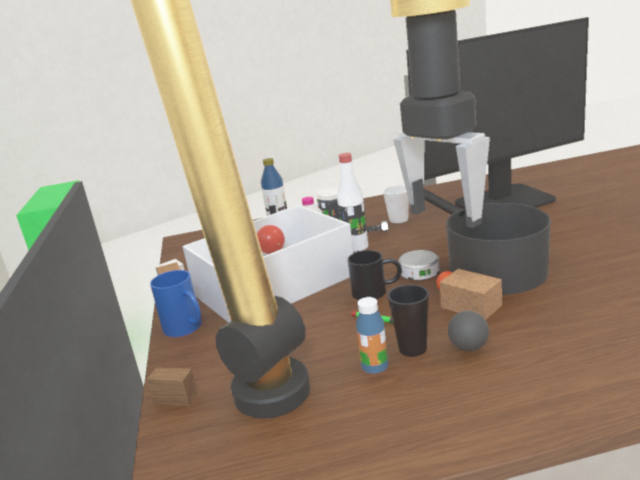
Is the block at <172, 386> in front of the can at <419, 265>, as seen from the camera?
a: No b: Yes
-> b
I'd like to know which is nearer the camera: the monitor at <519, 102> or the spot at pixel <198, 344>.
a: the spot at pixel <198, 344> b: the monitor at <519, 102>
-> a
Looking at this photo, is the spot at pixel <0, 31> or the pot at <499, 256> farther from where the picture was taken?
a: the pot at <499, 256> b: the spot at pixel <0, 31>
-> b
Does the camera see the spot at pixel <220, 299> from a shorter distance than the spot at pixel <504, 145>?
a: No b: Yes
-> b
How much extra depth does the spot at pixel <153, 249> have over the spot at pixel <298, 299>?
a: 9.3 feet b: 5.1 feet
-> a
